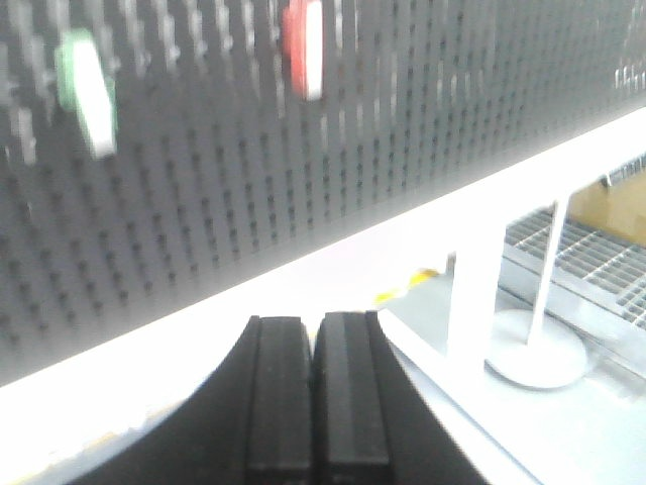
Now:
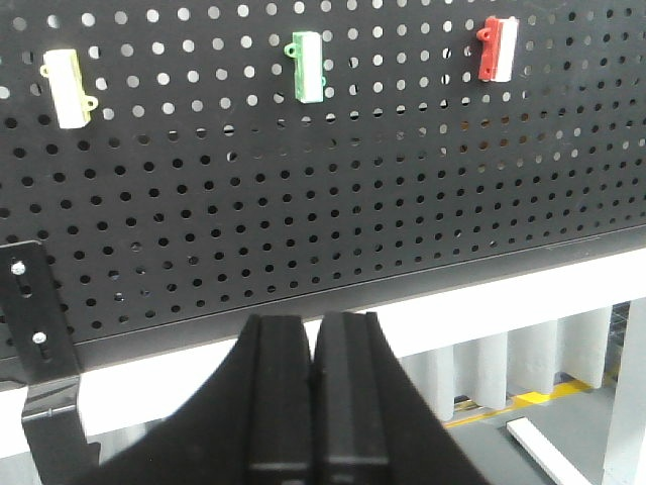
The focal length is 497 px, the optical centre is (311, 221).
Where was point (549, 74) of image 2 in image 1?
[361, 46]
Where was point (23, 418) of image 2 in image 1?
out of view
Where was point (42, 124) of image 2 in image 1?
out of view
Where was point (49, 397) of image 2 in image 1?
out of view
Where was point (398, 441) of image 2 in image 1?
on the gripper
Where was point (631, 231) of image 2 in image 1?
[447, 178]
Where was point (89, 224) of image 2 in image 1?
out of view
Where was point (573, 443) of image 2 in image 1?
[425, 323]
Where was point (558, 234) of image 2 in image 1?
[385, 194]
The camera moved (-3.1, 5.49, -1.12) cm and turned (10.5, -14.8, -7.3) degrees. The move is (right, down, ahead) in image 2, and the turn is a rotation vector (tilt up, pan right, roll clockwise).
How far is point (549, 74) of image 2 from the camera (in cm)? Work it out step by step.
In image 1: (361, 46)
Lens distortion: small
With the camera's turn undone = (361, 46) rotated by (-10.5, 14.8, 7.3) degrees = (509, 152)
Disparity in y = 152 - 74 = 78 px
Pixels from centre = 152 - 221 = -69 px
Depth = (focal length · move down - pixels from centre · move ahead) / disparity = (497 · 5.49 - (-69) · (-1.12)) / 78 = (2728.53 - 77.28) / 78 = 2651.25 / 78 = 34.0 cm
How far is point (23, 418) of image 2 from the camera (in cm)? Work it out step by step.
In image 1: out of view, so can't triangulate
Depth ≈ 28.6 cm
